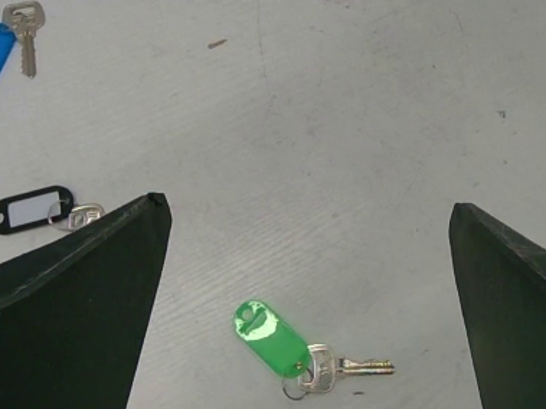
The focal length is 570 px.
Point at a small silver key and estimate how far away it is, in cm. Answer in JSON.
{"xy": [326, 367], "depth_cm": 30.4}
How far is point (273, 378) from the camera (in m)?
0.303
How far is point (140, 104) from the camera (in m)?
0.347
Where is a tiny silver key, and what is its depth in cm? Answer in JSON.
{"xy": [22, 18], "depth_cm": 36.0}
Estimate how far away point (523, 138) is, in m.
0.350
